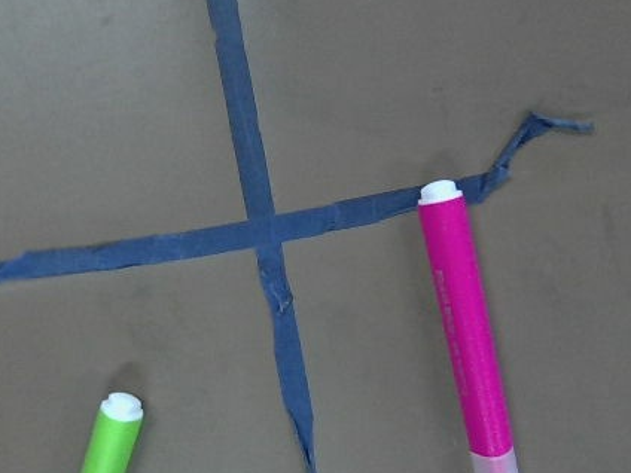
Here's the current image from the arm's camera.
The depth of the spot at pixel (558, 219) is twenty-five centimetres.
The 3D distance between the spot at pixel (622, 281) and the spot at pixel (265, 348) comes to thirteen centimetres.
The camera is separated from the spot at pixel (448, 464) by twenty-six centimetres.
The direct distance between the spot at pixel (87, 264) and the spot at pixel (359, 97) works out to eleven centimetres.
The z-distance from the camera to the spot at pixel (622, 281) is twenty-five centimetres.
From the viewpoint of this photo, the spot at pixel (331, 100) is twenty-four centimetres away.
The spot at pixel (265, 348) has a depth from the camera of twenty-five centimetres.
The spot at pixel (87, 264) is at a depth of twenty-five centimetres.
